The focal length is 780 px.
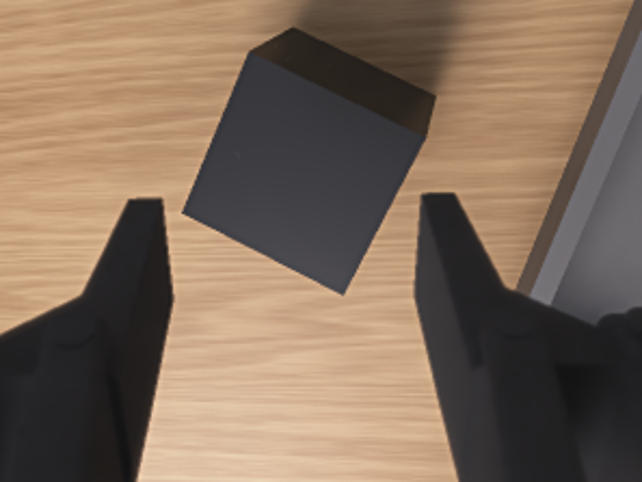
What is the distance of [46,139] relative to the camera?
269 millimetres

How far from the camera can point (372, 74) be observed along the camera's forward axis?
0.744ft

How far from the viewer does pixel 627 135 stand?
0.228 m

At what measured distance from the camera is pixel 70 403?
80mm

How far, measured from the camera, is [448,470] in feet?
0.946

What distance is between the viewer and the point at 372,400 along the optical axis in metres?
0.284

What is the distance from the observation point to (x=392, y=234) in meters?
0.258
